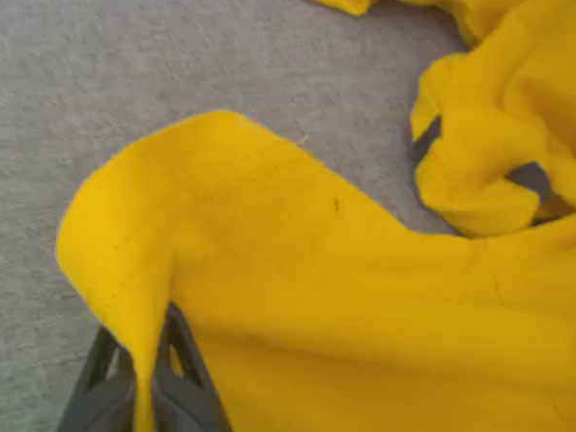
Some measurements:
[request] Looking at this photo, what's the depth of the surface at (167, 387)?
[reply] 7.4 centimeters.
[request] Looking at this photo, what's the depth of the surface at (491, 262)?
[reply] 13.8 centimeters.
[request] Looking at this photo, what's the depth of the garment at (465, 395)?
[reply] 12.4 centimeters.
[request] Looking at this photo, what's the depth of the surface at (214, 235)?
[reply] 11.4 centimeters.
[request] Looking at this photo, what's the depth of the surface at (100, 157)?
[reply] 12.6 centimeters.
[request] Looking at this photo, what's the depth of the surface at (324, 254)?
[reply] 12.7 centimeters.
